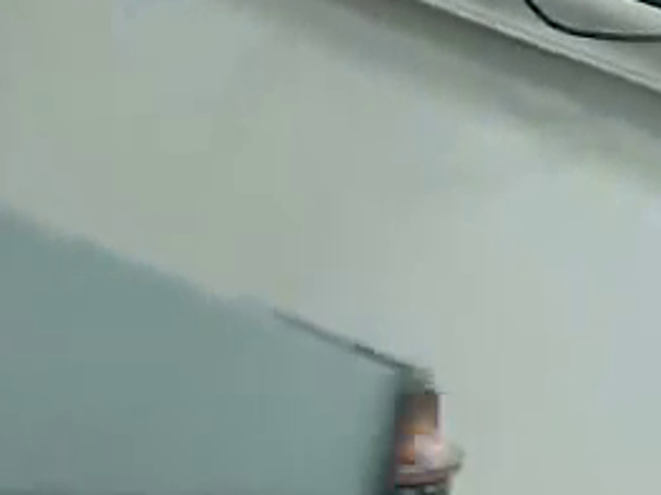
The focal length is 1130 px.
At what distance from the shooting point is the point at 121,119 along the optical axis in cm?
67.1

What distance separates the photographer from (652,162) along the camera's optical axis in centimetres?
49.0

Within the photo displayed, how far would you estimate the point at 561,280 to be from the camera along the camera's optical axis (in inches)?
20.13

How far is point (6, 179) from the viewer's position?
0.725 meters

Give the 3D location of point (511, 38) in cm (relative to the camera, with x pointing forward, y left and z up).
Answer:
(50.9, -8.1, 9.2)

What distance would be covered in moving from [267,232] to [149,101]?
0.364 feet

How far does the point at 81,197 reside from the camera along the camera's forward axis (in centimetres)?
68.8

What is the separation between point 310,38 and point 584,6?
164 mm

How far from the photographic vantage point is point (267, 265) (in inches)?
23.96

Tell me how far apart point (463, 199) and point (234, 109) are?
149mm

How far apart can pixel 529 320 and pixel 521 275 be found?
0.021 meters

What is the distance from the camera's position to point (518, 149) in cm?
52.7

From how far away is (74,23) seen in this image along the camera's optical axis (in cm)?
69.5

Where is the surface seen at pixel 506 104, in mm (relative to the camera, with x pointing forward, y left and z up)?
(531, -82, 67)

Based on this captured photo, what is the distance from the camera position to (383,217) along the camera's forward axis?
1.864ft

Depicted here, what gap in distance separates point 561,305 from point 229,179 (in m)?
0.205

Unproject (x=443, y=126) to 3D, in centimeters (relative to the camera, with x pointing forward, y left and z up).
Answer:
(55.0, -5.5, 5.8)

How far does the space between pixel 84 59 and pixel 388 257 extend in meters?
0.239
